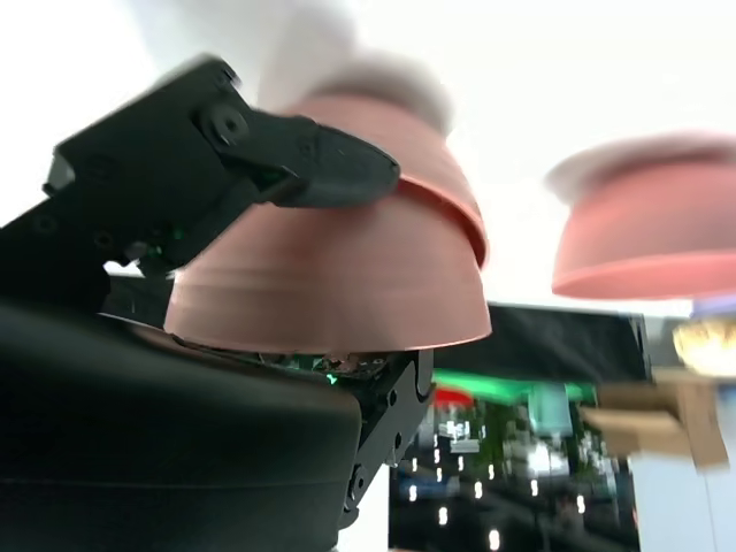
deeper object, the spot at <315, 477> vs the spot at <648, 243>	the spot at <648, 243>
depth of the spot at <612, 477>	4090 mm
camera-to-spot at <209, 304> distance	119 mm
